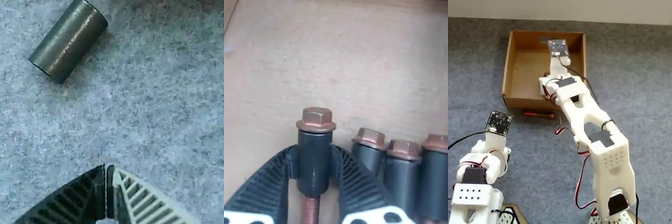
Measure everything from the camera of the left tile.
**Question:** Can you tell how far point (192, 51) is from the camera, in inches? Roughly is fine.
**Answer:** 6

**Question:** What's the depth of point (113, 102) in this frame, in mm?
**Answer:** 146

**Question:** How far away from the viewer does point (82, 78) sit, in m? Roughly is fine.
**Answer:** 0.15

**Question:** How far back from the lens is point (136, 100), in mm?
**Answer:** 145

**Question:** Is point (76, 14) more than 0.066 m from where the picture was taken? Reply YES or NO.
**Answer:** YES.

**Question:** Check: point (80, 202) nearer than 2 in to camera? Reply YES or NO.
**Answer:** NO.

